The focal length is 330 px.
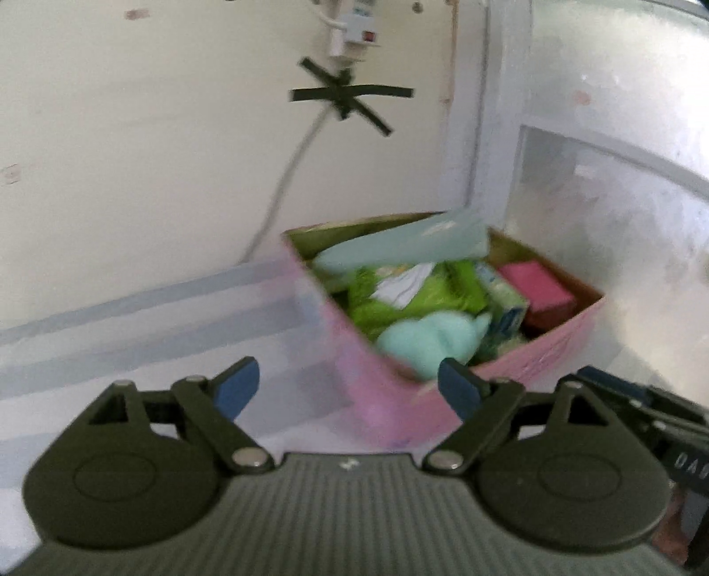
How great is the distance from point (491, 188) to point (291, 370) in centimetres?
52.2

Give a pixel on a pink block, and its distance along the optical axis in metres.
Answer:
(539, 285), 0.343 metres

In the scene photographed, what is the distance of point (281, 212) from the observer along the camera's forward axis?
49.2cm

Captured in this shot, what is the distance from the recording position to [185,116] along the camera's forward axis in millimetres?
347

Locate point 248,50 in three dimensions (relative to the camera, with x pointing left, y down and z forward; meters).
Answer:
(0.136, -0.325, 0.346)

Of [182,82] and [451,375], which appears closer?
[451,375]

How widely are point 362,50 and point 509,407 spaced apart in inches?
19.45

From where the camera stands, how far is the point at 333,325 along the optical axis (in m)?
0.259

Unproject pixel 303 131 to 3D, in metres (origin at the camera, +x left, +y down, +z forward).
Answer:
(0.069, -0.236, 0.450)

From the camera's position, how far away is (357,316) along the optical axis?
0.923 feet

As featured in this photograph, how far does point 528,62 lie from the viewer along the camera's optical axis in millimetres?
425

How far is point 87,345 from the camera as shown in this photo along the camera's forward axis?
289 millimetres

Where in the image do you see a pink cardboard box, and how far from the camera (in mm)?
(389, 398), 198 mm

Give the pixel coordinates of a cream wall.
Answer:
(133, 155)

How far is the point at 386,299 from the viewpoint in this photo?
11.56 inches

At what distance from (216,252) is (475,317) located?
368mm

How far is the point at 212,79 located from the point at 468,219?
0.374 meters

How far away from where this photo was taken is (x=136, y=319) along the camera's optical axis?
0.340 m

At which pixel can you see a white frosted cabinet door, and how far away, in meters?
(610,212), 0.391 meters

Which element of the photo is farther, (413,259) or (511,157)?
(511,157)

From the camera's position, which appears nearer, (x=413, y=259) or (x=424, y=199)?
(x=413, y=259)

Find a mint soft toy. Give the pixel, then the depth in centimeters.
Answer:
[426, 342], 22.0 centimeters

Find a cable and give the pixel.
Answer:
[282,186]
